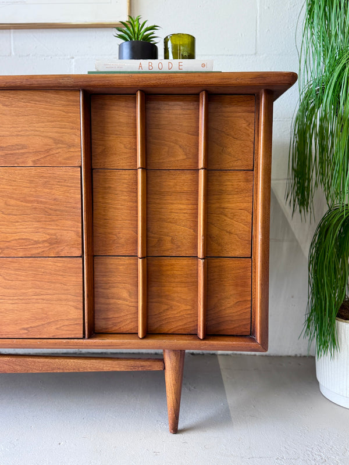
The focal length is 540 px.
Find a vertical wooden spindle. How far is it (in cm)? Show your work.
Pixel: (203, 214)
Edge pixels: (201, 338), (203, 90)
Span in the image = √((203 − 201)² + (338 − 90)²) = 248 px
Real span ≈ 59.9 cm
Depth = focal length × real span / span in the image = 540 × 59.9 / 248 = 130.4 cm
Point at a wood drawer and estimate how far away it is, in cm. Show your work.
Pixel: (173, 295)
Edge pixels: (95, 293), (250, 296)
Span in the image = √((250 − 95)² + (296 − 293)²) = 155 px
Real span ≈ 38.7 cm
Depth = focal length × real span / span in the image = 540 × 38.7 / 155 = 134.8 cm
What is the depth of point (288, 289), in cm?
182.8
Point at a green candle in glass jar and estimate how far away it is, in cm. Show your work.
Pixel: (179, 47)
Edge pixels: (163, 47), (194, 46)
Span in the image = √((194 − 163)² + (47 − 46)²) = 31 px
Real span ≈ 8.0 cm
Depth = focal length × real span / span in the image = 540 × 8.0 / 31 = 139.4 cm
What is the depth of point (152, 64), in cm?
132.2
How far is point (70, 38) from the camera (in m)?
1.757
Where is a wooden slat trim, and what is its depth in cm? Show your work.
Pixel: (262, 217)
Edge pixels: (262, 346), (263, 90)
Span in the image = √((263 − 262)² + (346 − 90)²) = 256 px
Real span ≈ 62.2 cm
Depth = focal length × real span / span in the image = 540 × 62.2 / 256 = 131.2 cm
